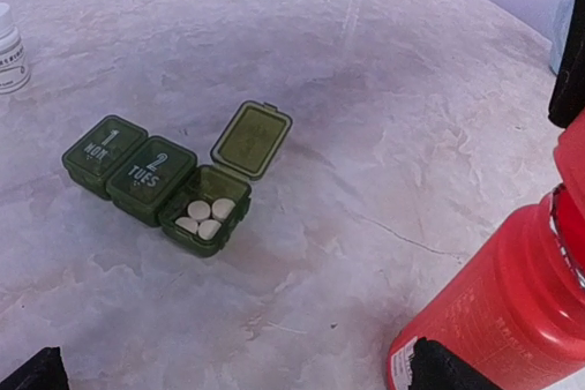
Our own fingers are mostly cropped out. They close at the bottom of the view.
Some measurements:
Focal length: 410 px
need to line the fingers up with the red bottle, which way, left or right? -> right
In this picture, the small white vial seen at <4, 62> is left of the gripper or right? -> left
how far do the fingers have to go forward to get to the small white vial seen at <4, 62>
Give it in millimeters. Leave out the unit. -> 186
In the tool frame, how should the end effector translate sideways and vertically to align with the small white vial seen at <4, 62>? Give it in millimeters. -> left: 156, up: 47
